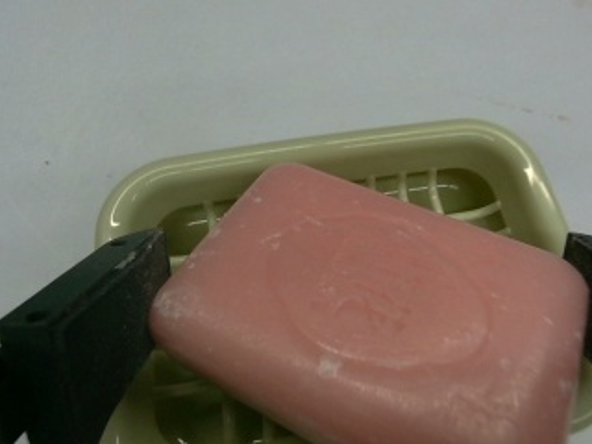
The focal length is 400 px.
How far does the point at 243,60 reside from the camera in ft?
0.547

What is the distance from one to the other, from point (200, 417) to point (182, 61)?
0.442ft

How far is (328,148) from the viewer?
0.113 meters

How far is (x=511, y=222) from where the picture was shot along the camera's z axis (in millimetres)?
111

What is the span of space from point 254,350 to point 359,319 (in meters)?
0.018

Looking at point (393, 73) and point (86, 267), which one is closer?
point (86, 267)

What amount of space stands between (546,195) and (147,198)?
10.8 cm

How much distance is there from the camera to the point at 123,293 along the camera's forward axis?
0.072 m

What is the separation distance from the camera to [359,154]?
113mm

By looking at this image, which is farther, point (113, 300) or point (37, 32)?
point (37, 32)

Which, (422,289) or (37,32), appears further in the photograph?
(37,32)

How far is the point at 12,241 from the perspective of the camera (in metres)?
0.140

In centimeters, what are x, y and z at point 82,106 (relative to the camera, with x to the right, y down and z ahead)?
(-8.2, -4.5, 16.1)

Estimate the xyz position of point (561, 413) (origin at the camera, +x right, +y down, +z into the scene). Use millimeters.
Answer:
(41, 29, 58)

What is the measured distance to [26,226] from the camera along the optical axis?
0.465ft

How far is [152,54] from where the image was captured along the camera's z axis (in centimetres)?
17.0

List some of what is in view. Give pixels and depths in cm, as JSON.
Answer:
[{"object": "dish", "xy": [337, 154], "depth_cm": 11.3}]

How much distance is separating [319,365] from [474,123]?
86 mm
